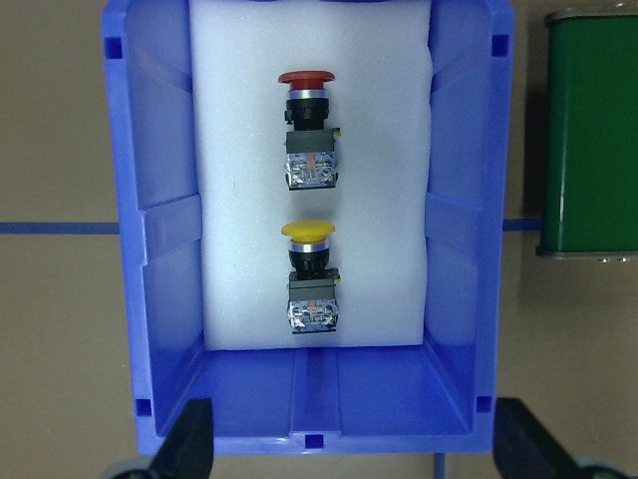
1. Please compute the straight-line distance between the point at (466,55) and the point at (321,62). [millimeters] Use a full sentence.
The point at (466,55) and the point at (321,62) are 109 mm apart.
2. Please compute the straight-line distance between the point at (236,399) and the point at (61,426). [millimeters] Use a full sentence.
The point at (236,399) and the point at (61,426) are 207 mm apart.
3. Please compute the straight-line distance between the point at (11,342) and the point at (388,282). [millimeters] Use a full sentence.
The point at (11,342) and the point at (388,282) are 321 mm apart.
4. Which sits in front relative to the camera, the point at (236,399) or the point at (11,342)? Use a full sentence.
Measured from the camera, the closer of the point at (236,399) and the point at (11,342) is the point at (236,399).
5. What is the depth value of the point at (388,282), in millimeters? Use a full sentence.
Along the camera's viewing axis, the point at (388,282) is 360 mm out.
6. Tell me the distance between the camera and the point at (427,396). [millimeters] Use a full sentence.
Seen from the camera, the point at (427,396) lies at a depth of 301 mm.
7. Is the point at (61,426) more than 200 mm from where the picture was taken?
Yes.
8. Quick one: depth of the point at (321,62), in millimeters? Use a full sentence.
Looking through the camera, the point at (321,62) is about 332 mm away.
